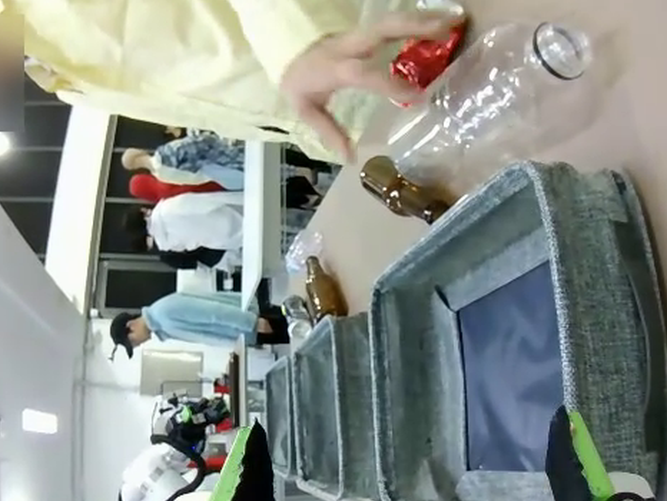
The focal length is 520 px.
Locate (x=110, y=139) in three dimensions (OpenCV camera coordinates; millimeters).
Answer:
(-2228, -1145, 4875)

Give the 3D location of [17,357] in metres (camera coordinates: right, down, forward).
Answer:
(-2.550, 0.841, 3.636)

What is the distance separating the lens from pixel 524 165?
27.7cm

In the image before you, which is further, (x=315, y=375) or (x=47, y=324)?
(x=47, y=324)

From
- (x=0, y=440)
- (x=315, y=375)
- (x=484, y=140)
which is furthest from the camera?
(x=0, y=440)

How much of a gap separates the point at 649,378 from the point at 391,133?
0.506 m

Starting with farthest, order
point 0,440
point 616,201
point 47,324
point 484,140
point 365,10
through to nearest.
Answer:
point 47,324, point 0,440, point 365,10, point 484,140, point 616,201

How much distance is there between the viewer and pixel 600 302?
0.823ft

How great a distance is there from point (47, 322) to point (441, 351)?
4.792 meters

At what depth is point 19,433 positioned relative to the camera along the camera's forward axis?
3.482 meters

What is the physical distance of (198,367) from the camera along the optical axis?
548.2cm

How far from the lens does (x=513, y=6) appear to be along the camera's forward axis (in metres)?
0.411

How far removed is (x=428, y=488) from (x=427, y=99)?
39.2 centimetres

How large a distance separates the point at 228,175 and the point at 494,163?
3.656 m

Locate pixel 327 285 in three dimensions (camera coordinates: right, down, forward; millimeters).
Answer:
(-11, 60, 896)

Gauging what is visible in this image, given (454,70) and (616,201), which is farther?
(454,70)

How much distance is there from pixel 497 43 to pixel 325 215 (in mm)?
621

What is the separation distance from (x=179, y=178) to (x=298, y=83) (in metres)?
3.649

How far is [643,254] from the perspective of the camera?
0.871 ft

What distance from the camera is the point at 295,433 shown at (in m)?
0.847

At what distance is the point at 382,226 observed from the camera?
71.0 centimetres

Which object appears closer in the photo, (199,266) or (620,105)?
(620,105)

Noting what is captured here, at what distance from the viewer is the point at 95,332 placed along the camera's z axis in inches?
215.36
